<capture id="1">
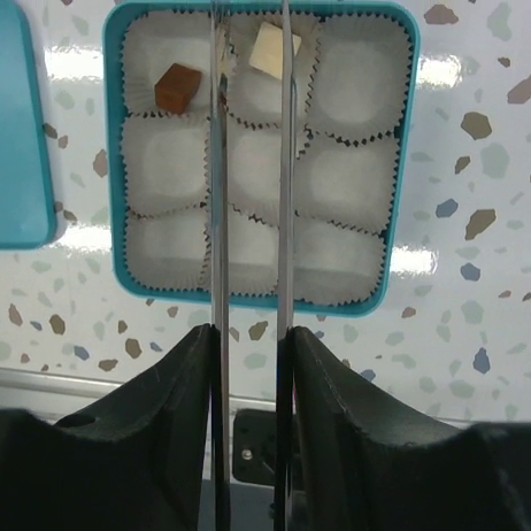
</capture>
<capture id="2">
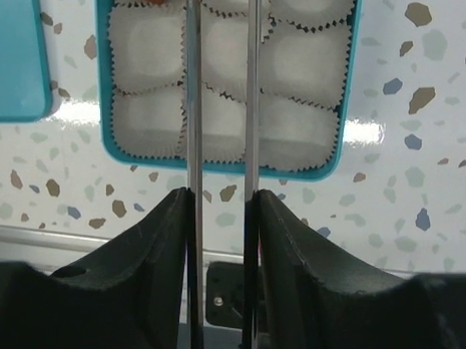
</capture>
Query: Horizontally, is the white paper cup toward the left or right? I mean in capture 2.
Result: Right.
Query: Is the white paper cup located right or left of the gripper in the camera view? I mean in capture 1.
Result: Right.
